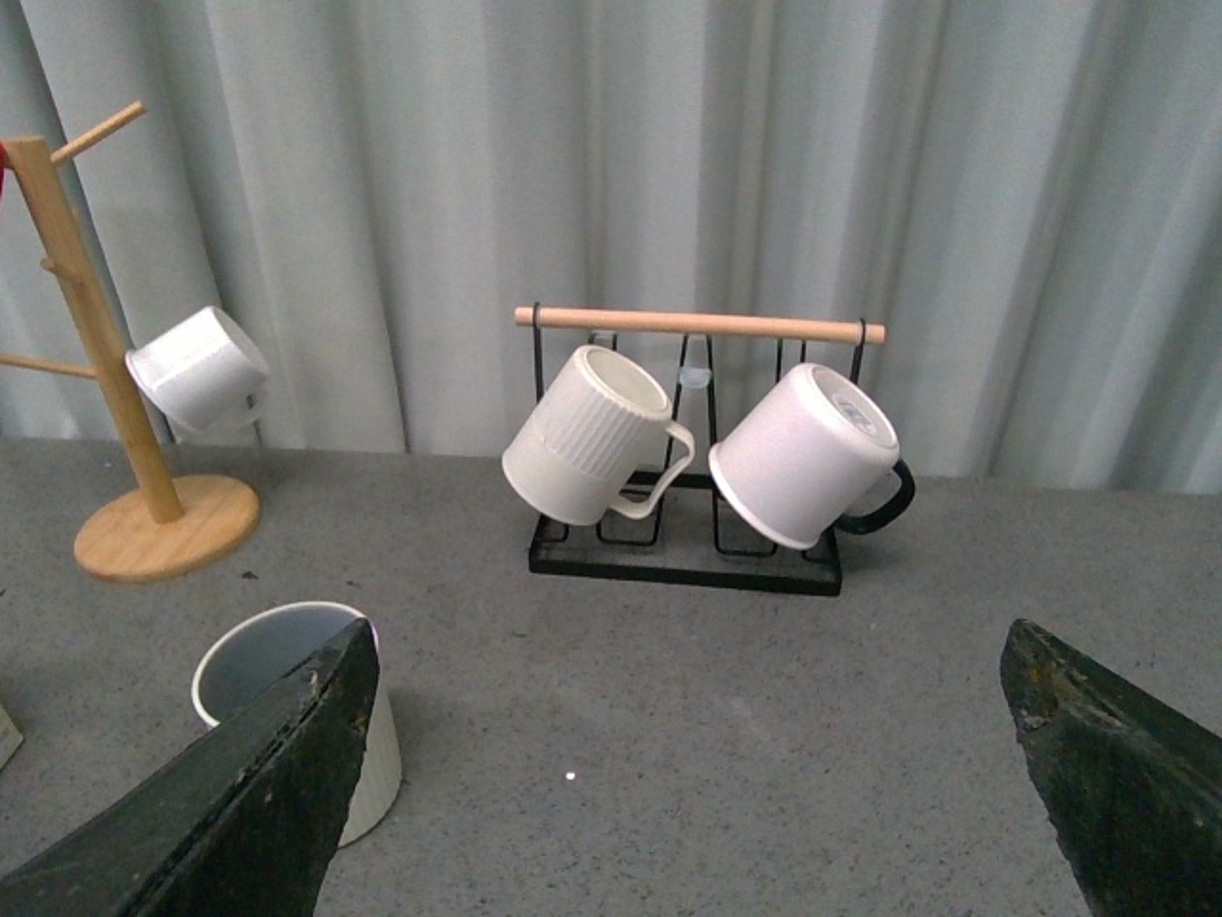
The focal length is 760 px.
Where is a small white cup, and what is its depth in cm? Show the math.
Pixel: (197, 371)
Opposite edges: (156, 406), (257, 348)
Size in the image = √((257 − 156)² + (406 − 348)²) = 116 px
Actual size ≈ 8.0 cm
Distance from the camera = focal length × actual size / size in the image = 760 × 8.0 / 116 = 52.4 cm
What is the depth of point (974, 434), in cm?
66.9
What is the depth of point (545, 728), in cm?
43.8
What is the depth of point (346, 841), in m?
0.371
